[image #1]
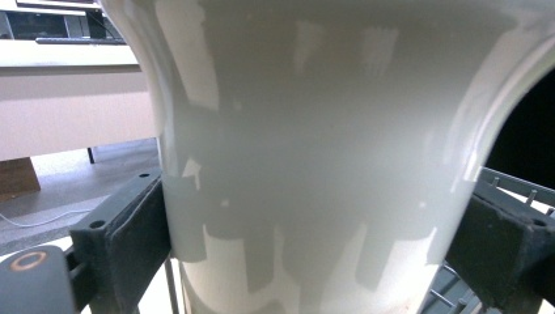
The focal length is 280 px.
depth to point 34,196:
1.49 metres.
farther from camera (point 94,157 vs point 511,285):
Point 94,157.
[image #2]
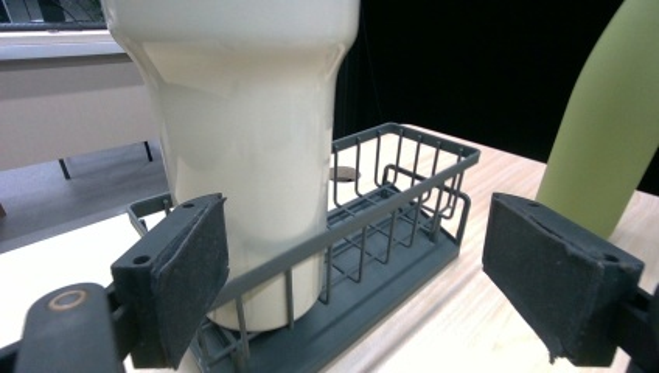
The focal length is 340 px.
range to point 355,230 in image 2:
0.18 metres.
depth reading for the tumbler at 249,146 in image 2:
0.13 metres.
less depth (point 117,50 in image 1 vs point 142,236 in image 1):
Point 142,236 in image 1.
